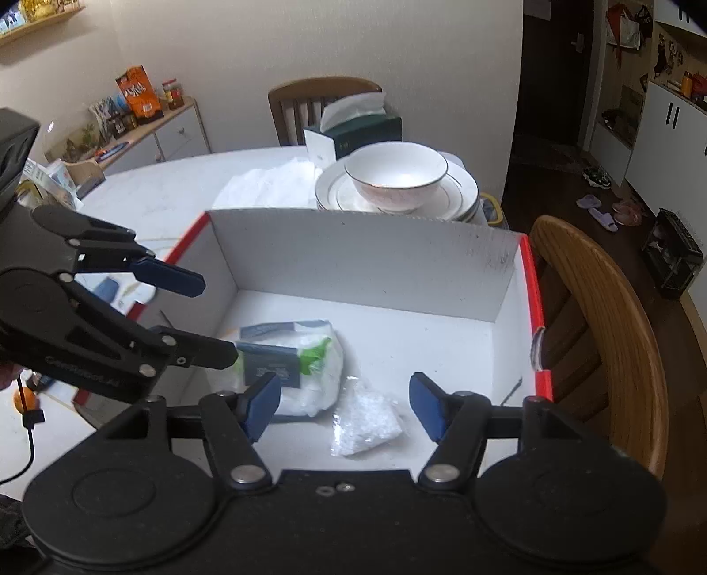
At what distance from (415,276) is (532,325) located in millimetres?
122

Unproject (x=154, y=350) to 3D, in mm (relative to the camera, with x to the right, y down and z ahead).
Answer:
(-88, 22, 133)

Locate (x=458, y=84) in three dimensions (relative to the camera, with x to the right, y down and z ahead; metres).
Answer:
(0.401, -0.774, 0.938)

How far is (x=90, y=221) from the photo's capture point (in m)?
0.169

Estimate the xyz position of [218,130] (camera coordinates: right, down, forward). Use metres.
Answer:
(-0.557, -0.748, 1.222)

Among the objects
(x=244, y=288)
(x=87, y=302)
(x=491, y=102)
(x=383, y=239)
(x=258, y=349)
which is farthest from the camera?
(x=491, y=102)

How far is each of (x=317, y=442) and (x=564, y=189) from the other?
2.300 meters

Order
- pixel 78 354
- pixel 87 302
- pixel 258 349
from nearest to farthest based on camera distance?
1. pixel 78 354
2. pixel 87 302
3. pixel 258 349

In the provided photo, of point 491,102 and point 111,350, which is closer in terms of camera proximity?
point 111,350

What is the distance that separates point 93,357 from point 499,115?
51.98 inches

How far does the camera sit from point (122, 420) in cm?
6.8

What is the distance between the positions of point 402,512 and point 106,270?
206 mm

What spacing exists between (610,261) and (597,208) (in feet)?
6.300

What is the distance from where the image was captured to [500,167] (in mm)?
1153

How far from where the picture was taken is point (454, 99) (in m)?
0.987

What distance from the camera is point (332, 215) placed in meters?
0.254

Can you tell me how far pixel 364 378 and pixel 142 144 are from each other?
3.695ft

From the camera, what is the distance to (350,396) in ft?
0.818

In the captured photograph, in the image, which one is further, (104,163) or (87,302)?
(104,163)

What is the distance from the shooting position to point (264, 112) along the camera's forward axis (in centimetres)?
114.0

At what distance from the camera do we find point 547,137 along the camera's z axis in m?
2.204

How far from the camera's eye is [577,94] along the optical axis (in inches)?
71.56

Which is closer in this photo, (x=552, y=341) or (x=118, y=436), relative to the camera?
(x=118, y=436)
